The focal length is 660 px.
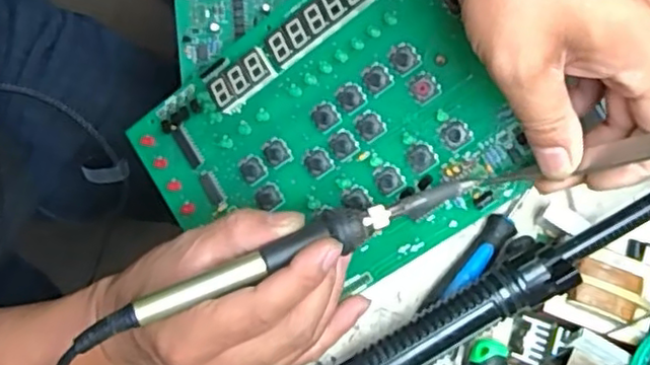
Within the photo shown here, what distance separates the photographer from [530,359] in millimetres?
381

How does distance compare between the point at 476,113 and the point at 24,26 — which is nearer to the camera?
the point at 476,113

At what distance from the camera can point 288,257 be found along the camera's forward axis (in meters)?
0.32

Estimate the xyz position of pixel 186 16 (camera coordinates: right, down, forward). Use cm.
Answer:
(-8.6, -10.3, 40.5)

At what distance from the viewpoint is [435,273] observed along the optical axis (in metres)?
0.41

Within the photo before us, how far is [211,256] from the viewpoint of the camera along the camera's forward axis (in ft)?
1.08

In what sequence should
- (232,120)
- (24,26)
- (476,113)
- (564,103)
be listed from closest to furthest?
(564,103), (476,113), (232,120), (24,26)

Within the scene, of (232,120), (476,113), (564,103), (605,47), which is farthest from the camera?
(232,120)

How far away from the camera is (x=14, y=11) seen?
1.759ft

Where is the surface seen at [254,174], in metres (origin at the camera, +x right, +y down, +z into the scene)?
(-0.042, -0.005, 0.385)

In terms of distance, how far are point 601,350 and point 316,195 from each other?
0.582ft

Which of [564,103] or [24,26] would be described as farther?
[24,26]

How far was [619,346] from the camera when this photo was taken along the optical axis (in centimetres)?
36.7

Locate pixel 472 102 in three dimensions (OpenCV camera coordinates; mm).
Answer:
(77, -42, 345)

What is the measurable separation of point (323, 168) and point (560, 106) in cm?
13.7

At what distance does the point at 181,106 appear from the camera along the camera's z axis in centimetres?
39.5

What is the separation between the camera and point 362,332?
1.292ft

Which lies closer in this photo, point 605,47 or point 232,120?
point 605,47

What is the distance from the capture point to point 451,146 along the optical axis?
34.8 cm

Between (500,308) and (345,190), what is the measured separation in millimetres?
107

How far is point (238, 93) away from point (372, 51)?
0.265 ft

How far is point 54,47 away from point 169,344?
339mm

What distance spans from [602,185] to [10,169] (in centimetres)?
39.6
